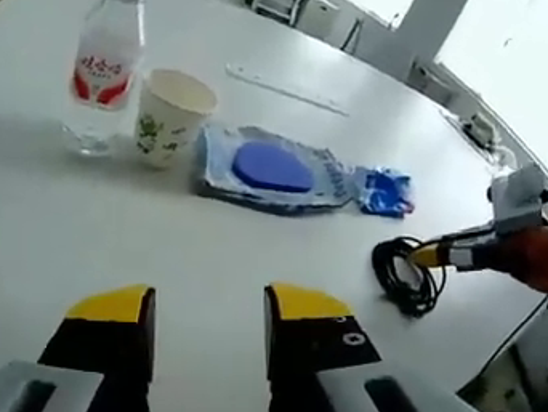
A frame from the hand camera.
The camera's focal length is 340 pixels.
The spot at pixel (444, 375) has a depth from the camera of 31.8 centimetres.
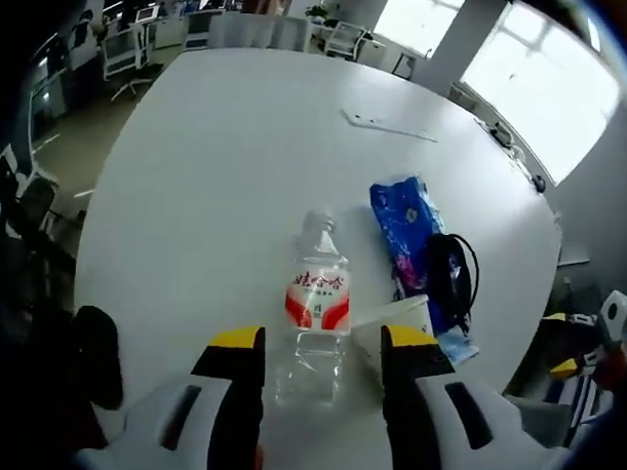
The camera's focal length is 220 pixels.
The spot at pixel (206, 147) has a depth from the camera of 26.1 centimetres.
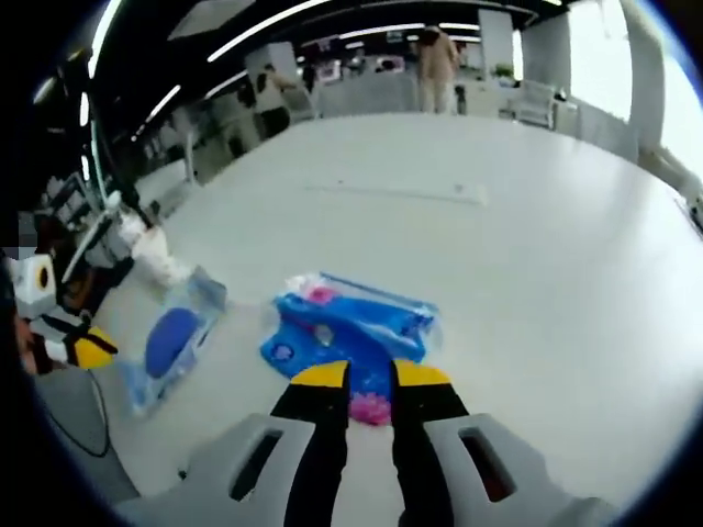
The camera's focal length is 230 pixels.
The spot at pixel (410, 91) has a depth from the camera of 76.3 centimetres.
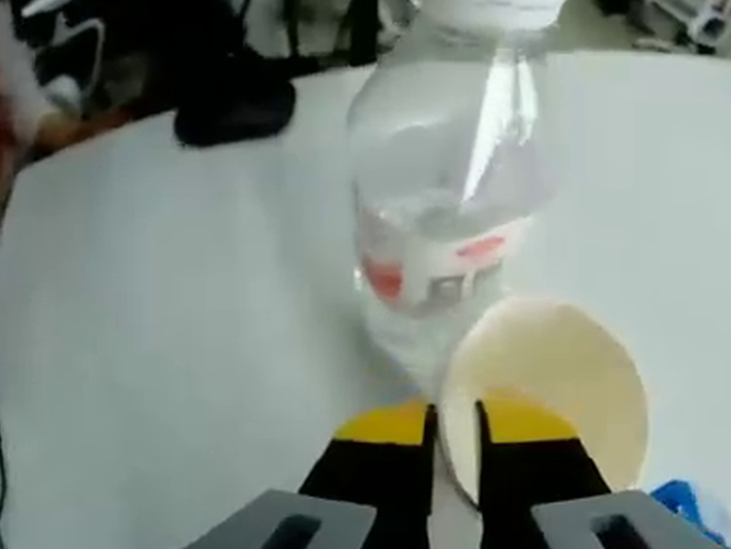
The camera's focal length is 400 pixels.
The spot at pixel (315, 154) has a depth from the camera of 25.9 centimetres.
